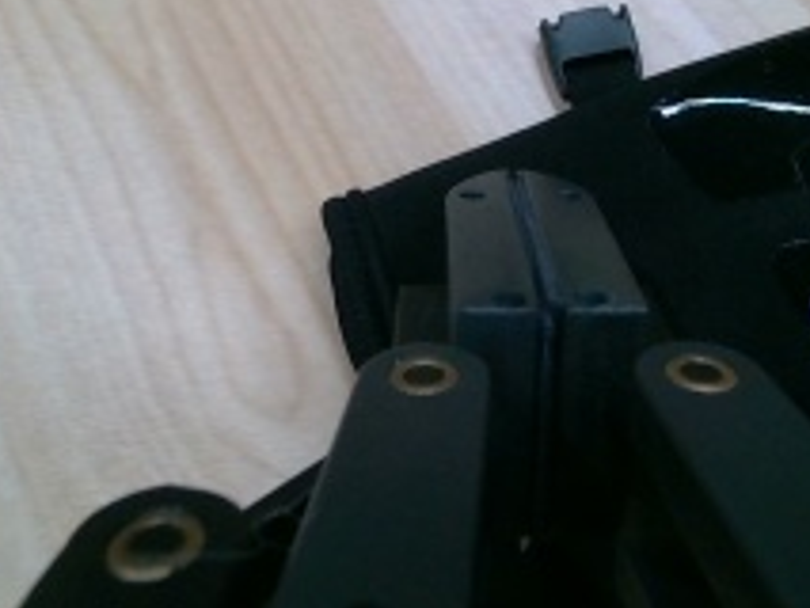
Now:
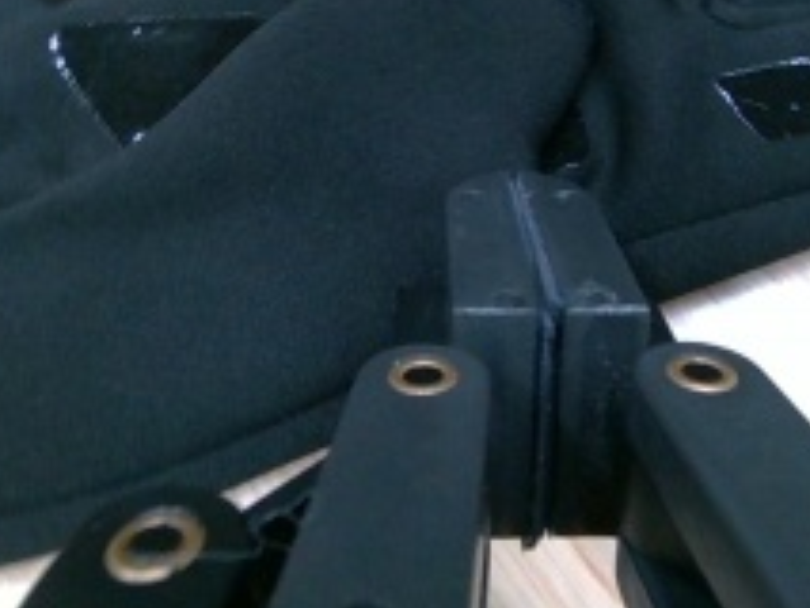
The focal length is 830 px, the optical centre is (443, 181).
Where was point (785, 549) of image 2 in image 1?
on the gripper
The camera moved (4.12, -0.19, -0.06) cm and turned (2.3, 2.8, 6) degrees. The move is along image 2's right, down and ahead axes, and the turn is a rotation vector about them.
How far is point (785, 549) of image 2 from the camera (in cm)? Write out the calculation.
Match in image 1: it moves with the camera, so can't triangulate
Depth ~ 5.1 cm
